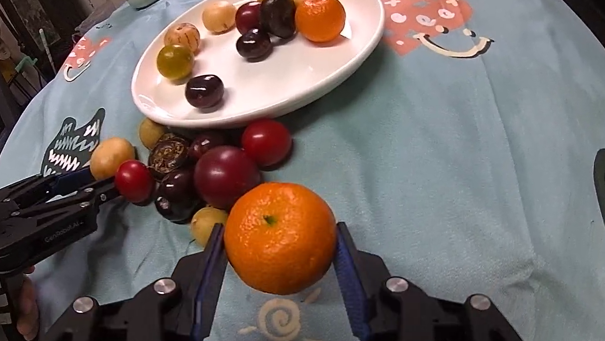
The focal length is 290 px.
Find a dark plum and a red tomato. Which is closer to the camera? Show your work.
Dark plum: pixel (255, 46), depth ≈ 24.9 cm
Red tomato: pixel (265, 140), depth ≈ 18.1 cm
Depths: 18.1 < 24.9
Answer: red tomato
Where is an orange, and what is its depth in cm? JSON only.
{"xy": [281, 233], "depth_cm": 9.6}
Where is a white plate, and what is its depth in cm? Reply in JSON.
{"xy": [302, 69], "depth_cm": 23.6}
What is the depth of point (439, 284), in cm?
12.1
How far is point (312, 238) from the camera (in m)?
0.096
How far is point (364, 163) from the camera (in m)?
0.176
